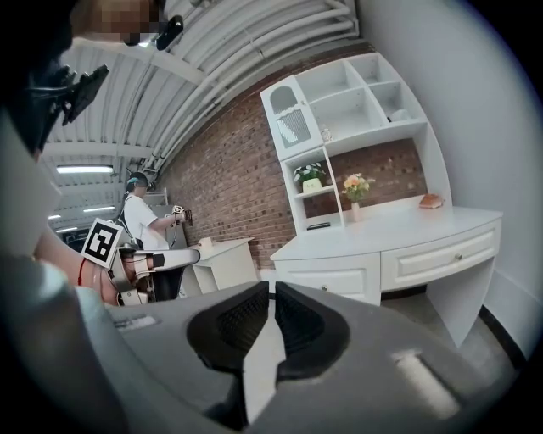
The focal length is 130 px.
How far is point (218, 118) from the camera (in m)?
1.45
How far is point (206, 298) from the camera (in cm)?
6.7
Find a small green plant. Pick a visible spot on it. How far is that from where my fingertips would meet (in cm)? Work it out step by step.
Where the fingertips would meet: pixel (264, 278), depth: about 10.7 cm
Small green plant: pixel (308, 172), depth: about 77.8 cm
Ahead = object depth - fingertip depth = 77.8 - 10.7 = 67.1 cm
Right of the fingertips: about 23.6 cm
Down from the fingertips: about -34.4 cm
Straight-line distance = sqrt(ahead^2 + right^2 + down^2) = sqrt(67.1^2 + 23.6^2 + (-34.4)^2) = 79.0 cm
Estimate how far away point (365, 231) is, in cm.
52.1
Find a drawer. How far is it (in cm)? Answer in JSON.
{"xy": [349, 276], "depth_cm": 37.6}
